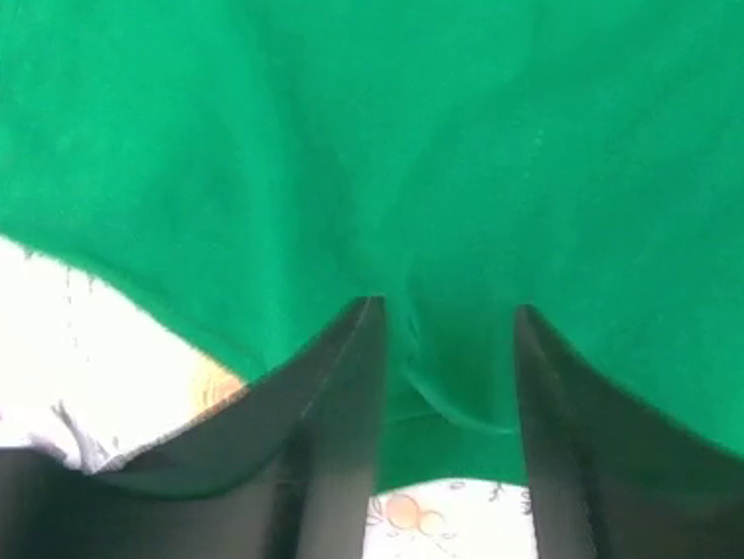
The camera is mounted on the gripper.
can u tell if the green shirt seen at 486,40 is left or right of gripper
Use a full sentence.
To bring the tool in line with the green shirt seen at 486,40, nudge it right.

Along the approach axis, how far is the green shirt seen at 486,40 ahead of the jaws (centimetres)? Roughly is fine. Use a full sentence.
Moving straight along its axis, the tool tip reaches the level of the green shirt seen at 486,40 after 9 cm.

